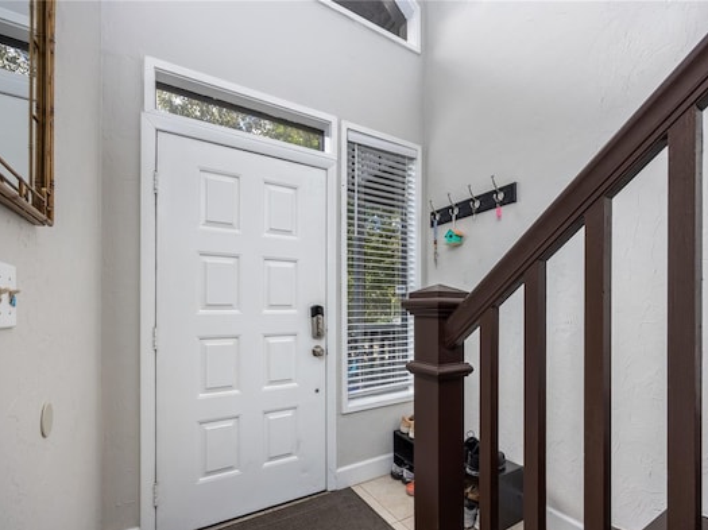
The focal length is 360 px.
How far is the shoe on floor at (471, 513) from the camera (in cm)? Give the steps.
Endpoints: (467, 500), (467, 529)
True size ≈ 15.2 cm
Size in pixels = 529 - 500 = 29 px
Distance from the camera = focal length * true size / size in pixels = 360 * 15.2 / 29 = 188.7 cm
